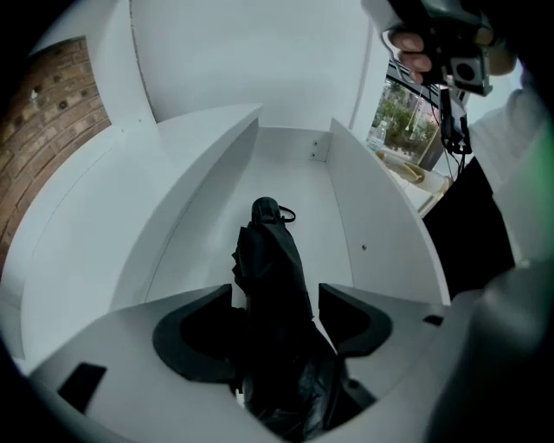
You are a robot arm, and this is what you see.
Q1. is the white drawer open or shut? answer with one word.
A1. open

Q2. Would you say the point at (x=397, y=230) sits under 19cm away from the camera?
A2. yep

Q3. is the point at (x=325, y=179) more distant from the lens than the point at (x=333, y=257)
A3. yep

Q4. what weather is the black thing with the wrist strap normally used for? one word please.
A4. rain

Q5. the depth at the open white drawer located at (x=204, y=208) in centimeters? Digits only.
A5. 22.9

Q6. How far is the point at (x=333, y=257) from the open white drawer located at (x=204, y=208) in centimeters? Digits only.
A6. 23.6

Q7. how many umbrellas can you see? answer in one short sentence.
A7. there is one umbrella.

